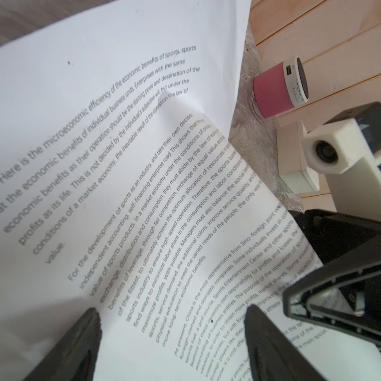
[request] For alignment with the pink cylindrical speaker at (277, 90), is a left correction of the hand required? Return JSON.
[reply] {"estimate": false}
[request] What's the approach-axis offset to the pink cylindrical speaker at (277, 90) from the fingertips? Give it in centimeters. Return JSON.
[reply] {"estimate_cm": 26.1}
